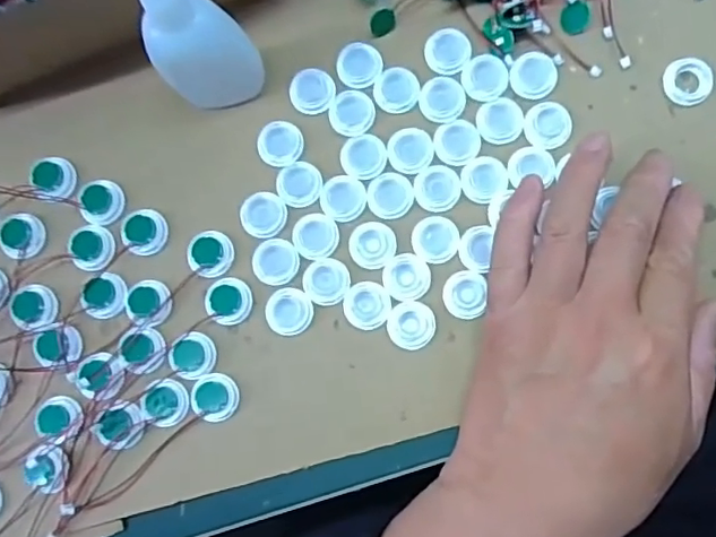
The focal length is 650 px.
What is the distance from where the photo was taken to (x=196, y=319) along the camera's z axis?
0.326 m

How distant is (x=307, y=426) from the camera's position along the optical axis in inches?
12.23

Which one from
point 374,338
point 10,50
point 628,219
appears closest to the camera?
point 628,219

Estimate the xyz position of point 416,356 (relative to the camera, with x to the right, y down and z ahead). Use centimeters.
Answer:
(2.9, 4.3, 30.9)

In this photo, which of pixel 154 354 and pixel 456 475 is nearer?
pixel 456 475

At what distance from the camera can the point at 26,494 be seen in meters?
0.317

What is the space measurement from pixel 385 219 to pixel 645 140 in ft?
0.434

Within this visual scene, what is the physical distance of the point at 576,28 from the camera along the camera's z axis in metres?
0.324

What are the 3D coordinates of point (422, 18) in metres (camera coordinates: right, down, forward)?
(0.034, -0.125, 0.337)

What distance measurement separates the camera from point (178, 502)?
310 millimetres

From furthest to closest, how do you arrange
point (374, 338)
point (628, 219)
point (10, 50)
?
point (10, 50) → point (374, 338) → point (628, 219)

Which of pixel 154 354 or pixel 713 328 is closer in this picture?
pixel 713 328

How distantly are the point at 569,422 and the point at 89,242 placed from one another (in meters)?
0.246

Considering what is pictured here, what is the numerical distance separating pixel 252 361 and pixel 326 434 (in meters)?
0.051

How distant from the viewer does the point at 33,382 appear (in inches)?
12.95

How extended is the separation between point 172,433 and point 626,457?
0.683 feet

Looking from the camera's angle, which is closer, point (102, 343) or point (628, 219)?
point (628, 219)

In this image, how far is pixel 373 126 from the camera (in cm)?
33.0

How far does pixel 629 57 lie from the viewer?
316mm

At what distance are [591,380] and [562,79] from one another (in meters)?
0.157

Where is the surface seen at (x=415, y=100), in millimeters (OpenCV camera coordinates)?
(30, -83, 330)

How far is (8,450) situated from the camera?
327 mm

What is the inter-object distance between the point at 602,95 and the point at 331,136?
0.442 ft
